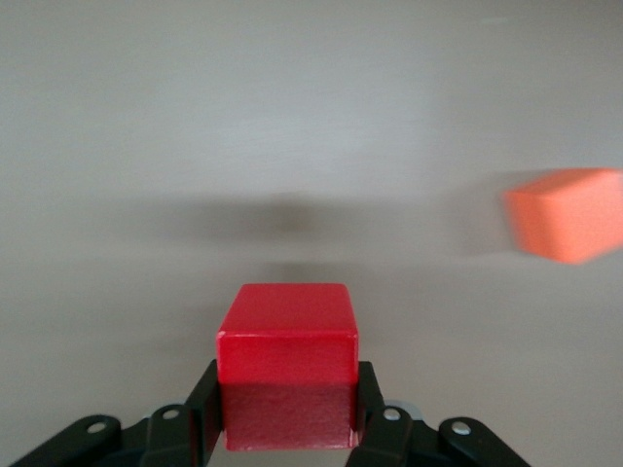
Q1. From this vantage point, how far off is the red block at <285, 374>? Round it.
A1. 0.13 m

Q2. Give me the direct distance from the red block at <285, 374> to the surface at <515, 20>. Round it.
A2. 0.28 m

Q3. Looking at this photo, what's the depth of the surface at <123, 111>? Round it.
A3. 0.25 m

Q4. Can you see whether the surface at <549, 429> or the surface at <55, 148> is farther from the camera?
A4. The surface at <549, 429>

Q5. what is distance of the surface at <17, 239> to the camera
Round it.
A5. 0.26 m

